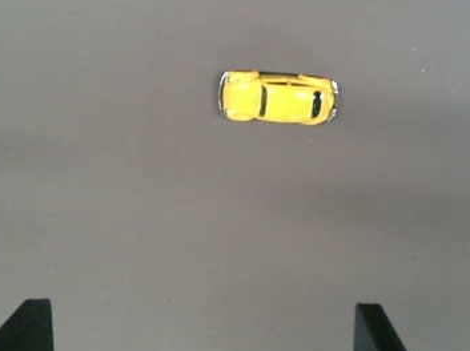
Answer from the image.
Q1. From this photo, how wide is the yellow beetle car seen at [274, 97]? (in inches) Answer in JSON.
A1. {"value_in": 1.8}

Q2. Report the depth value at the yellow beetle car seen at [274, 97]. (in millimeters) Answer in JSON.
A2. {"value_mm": 468}

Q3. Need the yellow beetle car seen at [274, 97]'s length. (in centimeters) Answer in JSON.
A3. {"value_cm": 11.2}

